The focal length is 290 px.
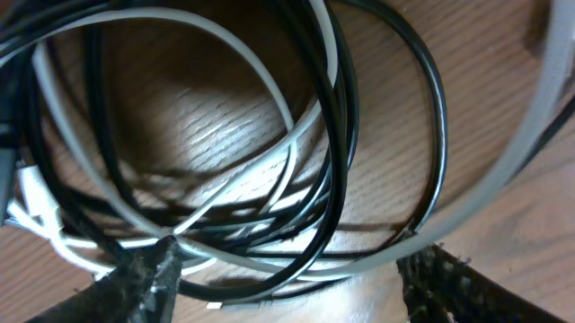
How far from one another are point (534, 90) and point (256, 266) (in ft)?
0.472

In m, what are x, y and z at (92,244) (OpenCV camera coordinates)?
(-0.079, 0.035, 0.119)

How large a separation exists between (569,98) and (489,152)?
0.039 metres

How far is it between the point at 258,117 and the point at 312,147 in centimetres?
2.6

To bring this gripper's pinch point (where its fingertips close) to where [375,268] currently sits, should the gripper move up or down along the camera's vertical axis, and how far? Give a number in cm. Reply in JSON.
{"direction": "down", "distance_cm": 2.4}

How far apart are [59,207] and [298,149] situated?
0.303 feet

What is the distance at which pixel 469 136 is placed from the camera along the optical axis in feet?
0.420

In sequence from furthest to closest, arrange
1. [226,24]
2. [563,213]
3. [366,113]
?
1. [563,213]
2. [366,113]
3. [226,24]

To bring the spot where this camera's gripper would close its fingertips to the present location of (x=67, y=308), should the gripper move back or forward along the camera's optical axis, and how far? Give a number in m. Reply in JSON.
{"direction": "back", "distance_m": 0.040}

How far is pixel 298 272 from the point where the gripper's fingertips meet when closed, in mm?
34

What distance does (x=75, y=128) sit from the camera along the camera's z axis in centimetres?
10.2

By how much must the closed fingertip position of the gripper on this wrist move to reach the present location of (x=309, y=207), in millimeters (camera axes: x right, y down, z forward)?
(11, -14, 31)

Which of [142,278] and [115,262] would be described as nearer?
[142,278]

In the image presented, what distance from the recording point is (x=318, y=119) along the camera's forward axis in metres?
0.114

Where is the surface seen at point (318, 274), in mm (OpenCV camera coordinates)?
(17, 59, 149)

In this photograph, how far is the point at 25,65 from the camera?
0.282 ft

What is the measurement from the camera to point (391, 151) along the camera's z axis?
0.411ft

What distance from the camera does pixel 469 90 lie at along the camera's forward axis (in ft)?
0.388

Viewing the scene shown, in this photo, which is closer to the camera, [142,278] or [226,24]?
[142,278]

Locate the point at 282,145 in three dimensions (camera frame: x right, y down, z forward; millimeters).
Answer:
(-1, -6, 114)

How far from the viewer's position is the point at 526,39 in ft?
0.369

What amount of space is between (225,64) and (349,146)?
0.055 metres

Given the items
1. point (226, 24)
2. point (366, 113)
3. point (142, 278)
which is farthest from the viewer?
point (366, 113)

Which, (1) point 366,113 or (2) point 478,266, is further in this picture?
(2) point 478,266

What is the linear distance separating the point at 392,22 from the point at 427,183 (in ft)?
0.245

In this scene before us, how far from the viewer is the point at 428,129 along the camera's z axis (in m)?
0.123

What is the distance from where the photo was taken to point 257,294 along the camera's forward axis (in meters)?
0.128
